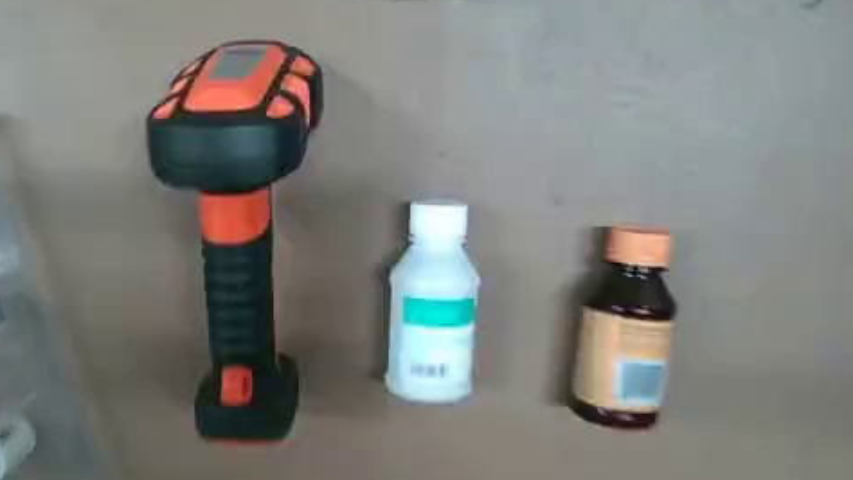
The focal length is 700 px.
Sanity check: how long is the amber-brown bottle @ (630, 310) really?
10 cm
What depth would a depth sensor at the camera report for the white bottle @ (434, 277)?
34 cm
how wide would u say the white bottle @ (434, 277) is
4 cm
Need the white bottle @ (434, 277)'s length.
10 cm
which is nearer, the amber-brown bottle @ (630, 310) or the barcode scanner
the barcode scanner
